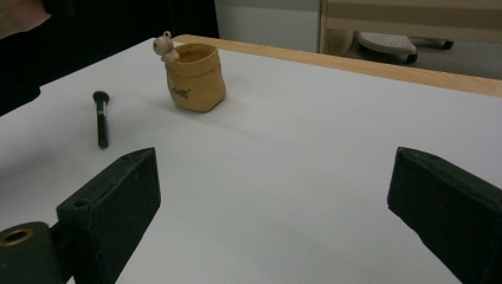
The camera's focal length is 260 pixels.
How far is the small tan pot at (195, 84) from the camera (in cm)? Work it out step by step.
Physical size ≈ 7.4 cm
Opposite edges: (169, 83), (221, 72)
Apparent size = √((221 − 169)² + (83 − 72)²) = 53 px
Distance from the camera = focal length × physical size ÷ apparent size = 260 × 7.4 ÷ 53 = 36.3 cm
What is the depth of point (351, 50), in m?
1.903
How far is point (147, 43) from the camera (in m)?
0.649
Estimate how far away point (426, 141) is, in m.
0.280
